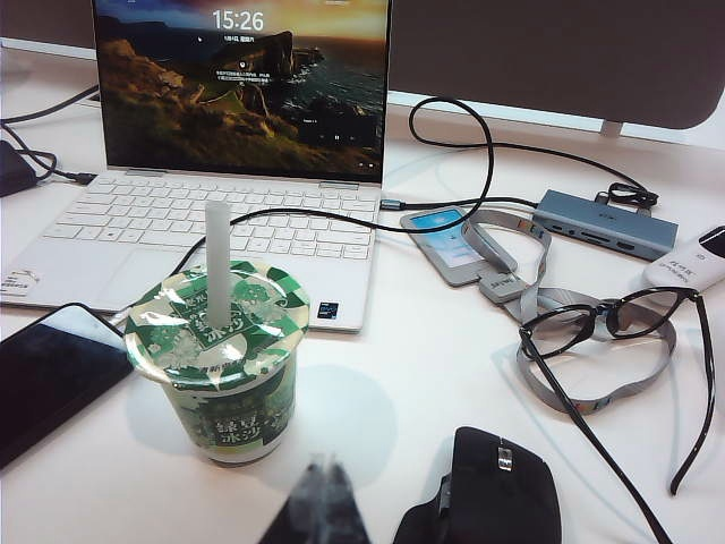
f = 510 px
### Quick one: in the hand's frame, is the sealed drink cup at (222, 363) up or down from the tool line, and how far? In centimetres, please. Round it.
Move the gripper 8 cm down.

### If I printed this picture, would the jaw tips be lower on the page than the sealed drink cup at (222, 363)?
Yes.

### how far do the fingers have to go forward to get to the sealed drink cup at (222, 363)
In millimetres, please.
116 mm forward.

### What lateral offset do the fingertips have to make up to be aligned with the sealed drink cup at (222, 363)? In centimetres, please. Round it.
Close to 6 cm left.

